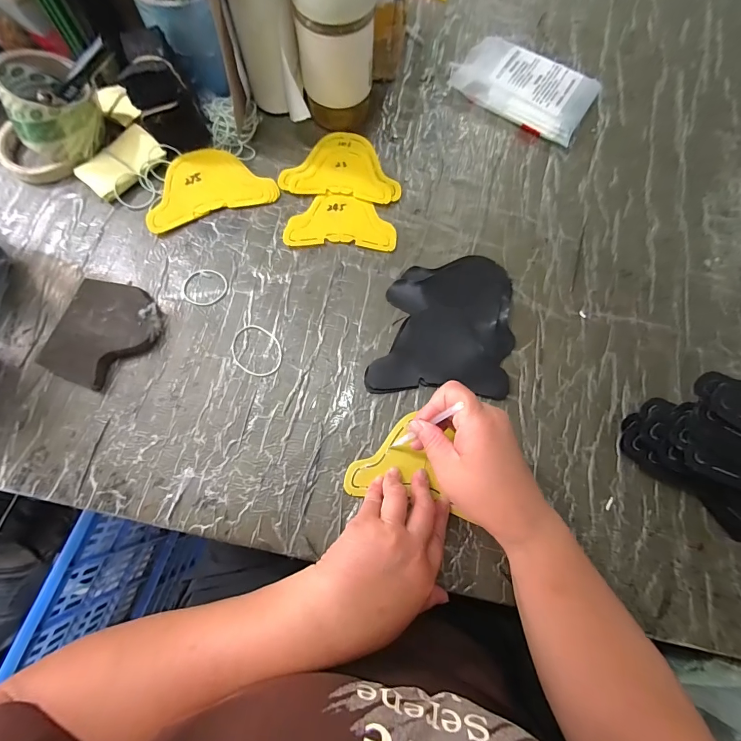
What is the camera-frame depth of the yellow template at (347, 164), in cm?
45.8
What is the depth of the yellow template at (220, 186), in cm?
44.0
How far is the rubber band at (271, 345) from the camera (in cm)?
38.7
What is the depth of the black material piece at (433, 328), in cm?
40.2
